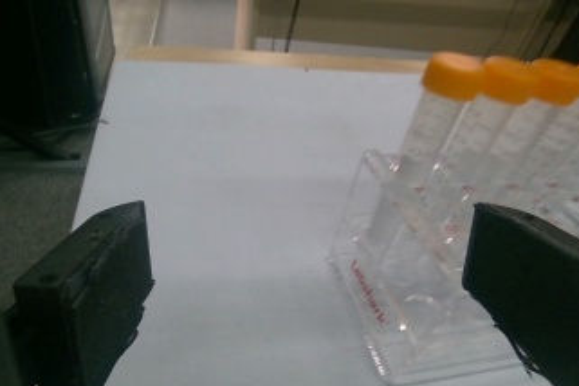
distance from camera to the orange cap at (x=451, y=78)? The orange cap at (x=451, y=78) appears at a camera distance of 0.140 m.
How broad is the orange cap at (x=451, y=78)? The real width of the orange cap at (x=451, y=78) is roughly 0.020 m.
